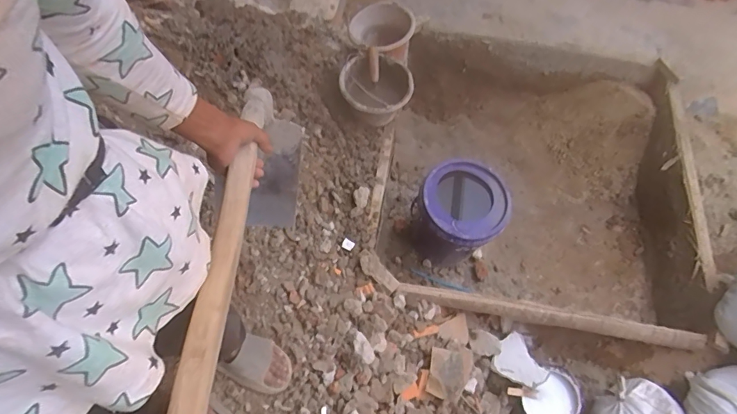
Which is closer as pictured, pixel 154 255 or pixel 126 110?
pixel 154 255

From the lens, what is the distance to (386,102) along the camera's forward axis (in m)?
1.420

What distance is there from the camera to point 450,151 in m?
1.955

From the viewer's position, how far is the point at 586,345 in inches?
59.42

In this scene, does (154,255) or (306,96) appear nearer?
(154,255)

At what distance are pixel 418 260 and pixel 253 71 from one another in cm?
89.2

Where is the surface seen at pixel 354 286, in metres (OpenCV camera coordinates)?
(-0.040, 0.236, 1.271)

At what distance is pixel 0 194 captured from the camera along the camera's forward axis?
0.248m

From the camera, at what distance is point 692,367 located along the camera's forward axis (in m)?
1.314

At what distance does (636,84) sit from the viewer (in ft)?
5.765

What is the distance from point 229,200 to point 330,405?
65.9 cm

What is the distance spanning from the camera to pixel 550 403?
1299 mm

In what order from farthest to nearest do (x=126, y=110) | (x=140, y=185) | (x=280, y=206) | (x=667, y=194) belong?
1. (x=667, y=194)
2. (x=280, y=206)
3. (x=126, y=110)
4. (x=140, y=185)

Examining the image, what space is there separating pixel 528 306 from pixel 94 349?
4.007ft

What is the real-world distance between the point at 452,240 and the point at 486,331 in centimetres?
33.4

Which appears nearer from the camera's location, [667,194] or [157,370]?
[157,370]

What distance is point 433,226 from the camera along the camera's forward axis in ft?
4.580

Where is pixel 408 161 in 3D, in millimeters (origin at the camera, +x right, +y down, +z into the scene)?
(176, -200, 1885)

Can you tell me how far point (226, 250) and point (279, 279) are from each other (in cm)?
69.0

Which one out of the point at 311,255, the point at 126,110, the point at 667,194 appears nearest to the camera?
the point at 126,110

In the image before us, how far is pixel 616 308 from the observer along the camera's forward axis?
1.616 meters

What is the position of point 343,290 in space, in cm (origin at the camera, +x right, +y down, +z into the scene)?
(-7.5, 24.5, 126.3)

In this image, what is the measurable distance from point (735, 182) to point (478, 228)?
1230 mm
